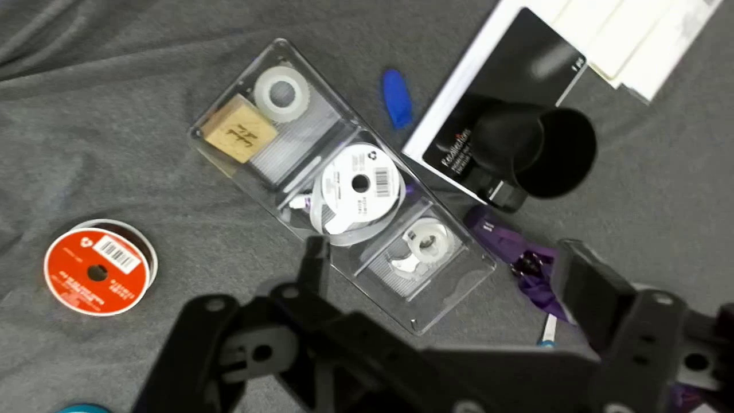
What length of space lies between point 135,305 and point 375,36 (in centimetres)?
39.8

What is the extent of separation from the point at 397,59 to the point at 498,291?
0.32 metres

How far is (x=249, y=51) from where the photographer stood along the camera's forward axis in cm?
41.6

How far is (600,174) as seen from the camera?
52.7cm

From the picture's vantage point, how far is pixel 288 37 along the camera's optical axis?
418mm

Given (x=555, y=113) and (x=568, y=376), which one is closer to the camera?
(x=568, y=376)

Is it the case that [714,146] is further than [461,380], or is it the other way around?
[714,146]

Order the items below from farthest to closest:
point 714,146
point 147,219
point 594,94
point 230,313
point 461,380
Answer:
point 714,146, point 594,94, point 147,219, point 230,313, point 461,380

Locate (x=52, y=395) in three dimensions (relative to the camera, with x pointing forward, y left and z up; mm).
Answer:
(497, 371, -221)

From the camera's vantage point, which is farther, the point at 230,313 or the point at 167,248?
the point at 167,248

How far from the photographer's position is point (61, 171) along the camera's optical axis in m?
0.42

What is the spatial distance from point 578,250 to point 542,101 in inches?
14.57

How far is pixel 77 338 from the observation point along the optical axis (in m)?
0.48

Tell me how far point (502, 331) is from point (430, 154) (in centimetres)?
28.4

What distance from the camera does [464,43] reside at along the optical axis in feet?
1.47

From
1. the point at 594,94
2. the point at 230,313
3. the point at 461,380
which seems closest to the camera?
the point at 461,380

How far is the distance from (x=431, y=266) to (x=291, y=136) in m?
0.23

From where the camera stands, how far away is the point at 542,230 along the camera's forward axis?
537 mm

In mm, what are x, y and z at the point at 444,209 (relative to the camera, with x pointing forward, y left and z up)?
(490, -90, -1)

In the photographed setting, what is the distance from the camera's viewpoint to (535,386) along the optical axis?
8.5cm

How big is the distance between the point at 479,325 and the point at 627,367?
1.701 ft

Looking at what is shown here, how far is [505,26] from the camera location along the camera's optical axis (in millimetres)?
436

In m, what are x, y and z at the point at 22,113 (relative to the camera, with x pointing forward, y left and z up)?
(0.401, 0.328, 0.091)
